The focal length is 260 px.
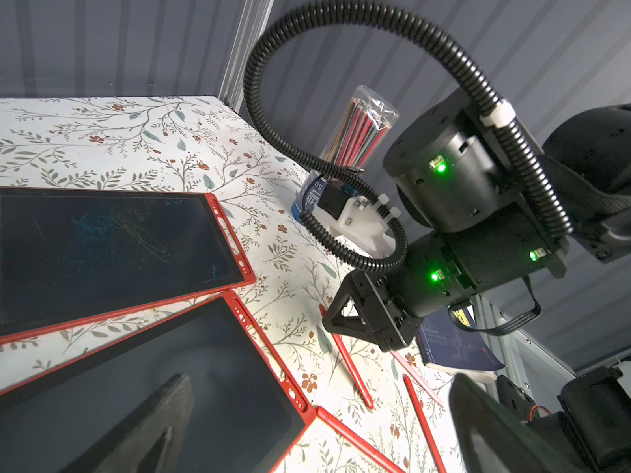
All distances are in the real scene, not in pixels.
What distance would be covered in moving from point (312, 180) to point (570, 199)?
0.936 ft

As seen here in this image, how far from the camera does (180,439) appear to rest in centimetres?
8.9

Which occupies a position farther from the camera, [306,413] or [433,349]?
[433,349]

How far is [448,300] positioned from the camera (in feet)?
0.651

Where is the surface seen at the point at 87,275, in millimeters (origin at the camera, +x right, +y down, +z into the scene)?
(-191, 30, 224)

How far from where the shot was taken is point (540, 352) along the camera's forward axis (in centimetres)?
55.4

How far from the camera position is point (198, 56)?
20.34 inches

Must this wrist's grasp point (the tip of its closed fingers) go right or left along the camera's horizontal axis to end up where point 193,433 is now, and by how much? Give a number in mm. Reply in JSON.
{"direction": "left", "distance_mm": 89}

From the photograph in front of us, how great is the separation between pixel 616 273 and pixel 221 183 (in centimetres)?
71.9

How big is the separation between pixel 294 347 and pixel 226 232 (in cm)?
15.7

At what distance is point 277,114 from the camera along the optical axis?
2.058 feet

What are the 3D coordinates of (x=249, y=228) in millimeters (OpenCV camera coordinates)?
(-90, -11, 367)

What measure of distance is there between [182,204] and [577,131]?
0.368 m

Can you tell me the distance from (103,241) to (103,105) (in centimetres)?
24.5

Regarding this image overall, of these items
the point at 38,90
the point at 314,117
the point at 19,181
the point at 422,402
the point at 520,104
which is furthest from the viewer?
the point at 314,117

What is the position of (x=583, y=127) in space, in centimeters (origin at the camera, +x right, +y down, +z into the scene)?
(16.8, -6.4, 16.4)

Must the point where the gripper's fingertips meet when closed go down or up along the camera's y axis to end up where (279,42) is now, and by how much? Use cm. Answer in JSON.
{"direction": "up", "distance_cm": 14.0}

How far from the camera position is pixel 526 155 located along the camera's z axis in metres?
0.137

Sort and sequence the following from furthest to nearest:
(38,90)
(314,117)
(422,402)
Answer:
1. (314,117)
2. (38,90)
3. (422,402)

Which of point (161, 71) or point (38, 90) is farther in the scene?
point (161, 71)

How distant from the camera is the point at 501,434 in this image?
0.069 m

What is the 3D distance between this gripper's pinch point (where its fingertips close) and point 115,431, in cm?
5.9

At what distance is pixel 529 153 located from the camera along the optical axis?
5.37 inches

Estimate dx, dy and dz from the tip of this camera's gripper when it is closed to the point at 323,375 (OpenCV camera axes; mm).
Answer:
(7, 85, 182)

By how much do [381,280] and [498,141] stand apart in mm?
122

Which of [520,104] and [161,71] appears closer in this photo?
[520,104]

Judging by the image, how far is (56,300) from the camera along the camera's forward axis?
20.3cm
